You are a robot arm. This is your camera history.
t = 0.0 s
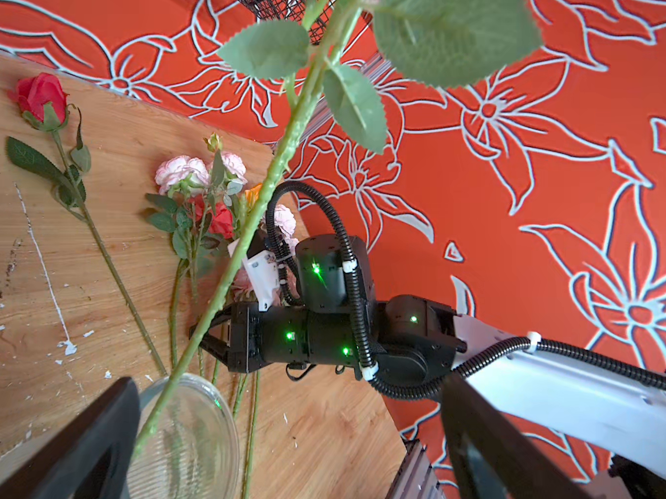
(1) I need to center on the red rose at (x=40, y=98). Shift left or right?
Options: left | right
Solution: left
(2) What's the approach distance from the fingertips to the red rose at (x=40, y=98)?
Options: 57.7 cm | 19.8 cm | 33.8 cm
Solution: 33.8 cm
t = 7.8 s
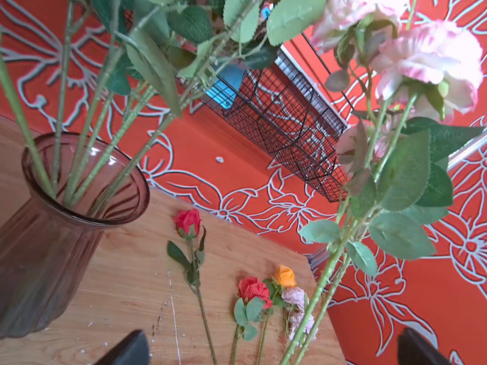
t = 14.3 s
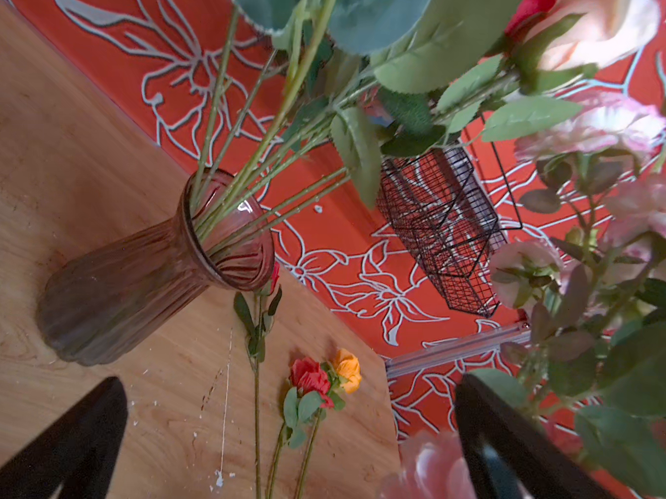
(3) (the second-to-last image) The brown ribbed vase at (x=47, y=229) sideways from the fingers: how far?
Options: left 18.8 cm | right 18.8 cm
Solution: left 18.8 cm
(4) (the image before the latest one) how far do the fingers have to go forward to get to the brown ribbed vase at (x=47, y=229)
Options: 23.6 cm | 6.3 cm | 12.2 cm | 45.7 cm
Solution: 12.2 cm
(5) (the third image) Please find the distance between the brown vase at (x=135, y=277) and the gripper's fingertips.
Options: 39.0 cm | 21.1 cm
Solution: 21.1 cm
